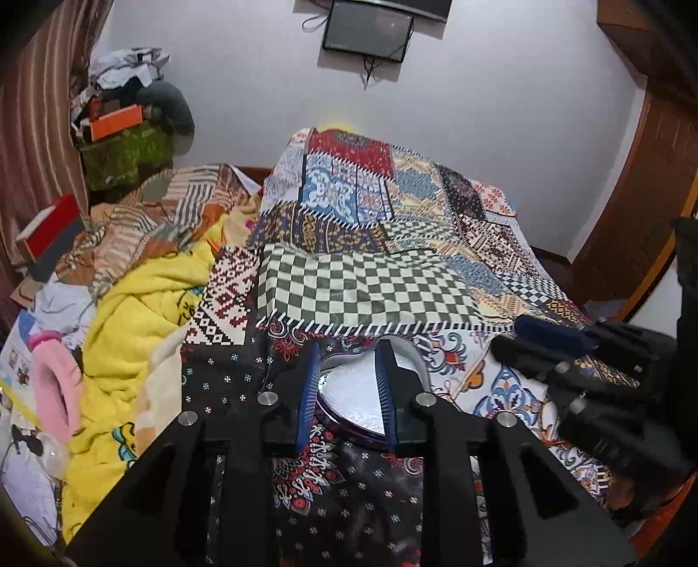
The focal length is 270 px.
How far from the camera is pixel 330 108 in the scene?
1.191 metres

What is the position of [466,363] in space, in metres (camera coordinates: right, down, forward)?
(0.120, 0.085, 0.249)

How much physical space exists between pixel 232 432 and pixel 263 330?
18.0 cm

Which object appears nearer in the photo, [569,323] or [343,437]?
[343,437]

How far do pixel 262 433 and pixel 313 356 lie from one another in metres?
0.046

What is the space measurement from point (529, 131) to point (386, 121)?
911mm

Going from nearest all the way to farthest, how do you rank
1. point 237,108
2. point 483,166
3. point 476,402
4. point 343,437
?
point 343,437 → point 476,402 → point 237,108 → point 483,166

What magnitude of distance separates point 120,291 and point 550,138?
6.791 ft

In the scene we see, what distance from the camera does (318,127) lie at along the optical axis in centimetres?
126.3

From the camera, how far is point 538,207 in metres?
1.554

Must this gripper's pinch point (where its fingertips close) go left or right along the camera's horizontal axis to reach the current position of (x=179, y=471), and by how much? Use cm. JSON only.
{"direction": "left", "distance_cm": 4.3}

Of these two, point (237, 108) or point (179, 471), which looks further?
point (237, 108)

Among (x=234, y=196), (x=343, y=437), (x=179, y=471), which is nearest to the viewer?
(x=179, y=471)

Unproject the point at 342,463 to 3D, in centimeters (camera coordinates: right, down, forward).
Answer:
(-0.6, 14.0, 17.1)

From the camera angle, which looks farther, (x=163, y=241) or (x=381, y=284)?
(x=163, y=241)

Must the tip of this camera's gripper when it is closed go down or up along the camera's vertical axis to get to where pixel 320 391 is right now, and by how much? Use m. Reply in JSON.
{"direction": "down", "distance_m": 0.052}

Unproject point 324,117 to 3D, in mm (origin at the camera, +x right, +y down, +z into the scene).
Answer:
(-137, -862, 1229)

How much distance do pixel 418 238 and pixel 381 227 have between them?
3.53 inches

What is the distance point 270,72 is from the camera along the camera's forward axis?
1.018m

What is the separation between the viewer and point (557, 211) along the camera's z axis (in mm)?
1552

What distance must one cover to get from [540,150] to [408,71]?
3.209 ft

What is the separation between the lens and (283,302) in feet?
0.841

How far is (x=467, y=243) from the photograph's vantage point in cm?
59.5

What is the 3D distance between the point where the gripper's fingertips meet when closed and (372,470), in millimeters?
121

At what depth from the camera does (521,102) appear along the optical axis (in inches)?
41.80

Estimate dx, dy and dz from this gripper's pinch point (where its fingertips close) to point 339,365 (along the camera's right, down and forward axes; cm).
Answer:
(-0.9, 3.6, 8.6)

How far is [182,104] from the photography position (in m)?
0.966
